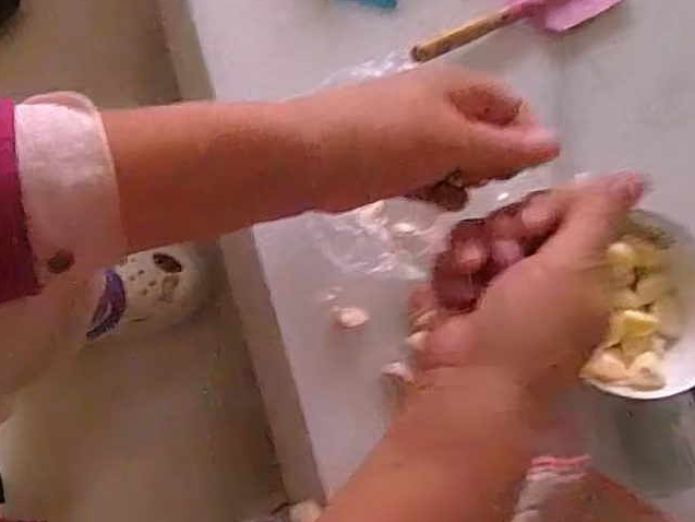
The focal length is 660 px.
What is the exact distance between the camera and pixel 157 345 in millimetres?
793

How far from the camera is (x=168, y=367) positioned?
78.9 centimetres

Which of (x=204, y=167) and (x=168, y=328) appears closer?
(x=204, y=167)

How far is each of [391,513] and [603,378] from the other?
245 mm

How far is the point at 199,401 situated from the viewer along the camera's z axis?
2.555 feet

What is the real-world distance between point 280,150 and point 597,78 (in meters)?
0.42

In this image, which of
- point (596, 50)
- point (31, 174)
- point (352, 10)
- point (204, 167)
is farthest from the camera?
point (596, 50)

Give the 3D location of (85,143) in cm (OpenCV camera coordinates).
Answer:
(-12.2, -5.5, 29.1)

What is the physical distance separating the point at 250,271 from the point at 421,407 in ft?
1.66

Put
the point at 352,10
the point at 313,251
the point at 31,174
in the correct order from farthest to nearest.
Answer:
the point at 352,10, the point at 313,251, the point at 31,174

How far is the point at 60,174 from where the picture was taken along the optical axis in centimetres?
28.8

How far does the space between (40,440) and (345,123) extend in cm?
62.6

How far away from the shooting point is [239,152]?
12.32 inches

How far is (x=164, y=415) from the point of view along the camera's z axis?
770 mm

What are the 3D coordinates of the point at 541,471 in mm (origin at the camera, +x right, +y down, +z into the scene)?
(119, 138, 477)

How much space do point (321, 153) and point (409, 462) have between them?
0.488 feet

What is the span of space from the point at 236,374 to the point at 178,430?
96mm

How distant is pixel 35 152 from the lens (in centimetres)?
28.5

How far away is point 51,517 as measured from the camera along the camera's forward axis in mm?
694

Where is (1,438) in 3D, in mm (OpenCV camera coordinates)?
(-417, 217, 731)

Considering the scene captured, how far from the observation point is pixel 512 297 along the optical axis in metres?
0.33

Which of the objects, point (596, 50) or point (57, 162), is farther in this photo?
point (596, 50)

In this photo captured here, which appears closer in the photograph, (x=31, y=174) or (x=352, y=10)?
(x=31, y=174)
